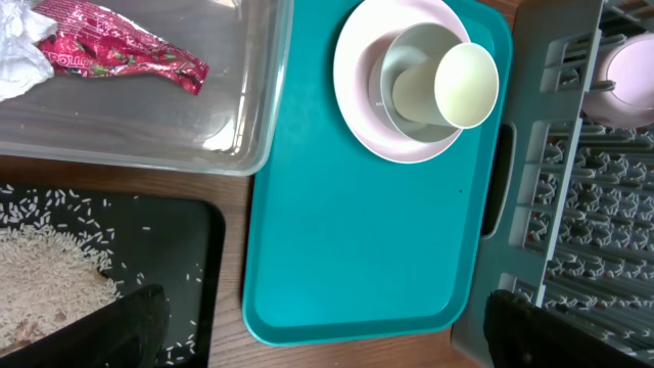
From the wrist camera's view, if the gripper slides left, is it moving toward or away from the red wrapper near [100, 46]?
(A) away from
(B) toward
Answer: B
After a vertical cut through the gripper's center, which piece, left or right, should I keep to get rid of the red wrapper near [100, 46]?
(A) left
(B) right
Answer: B
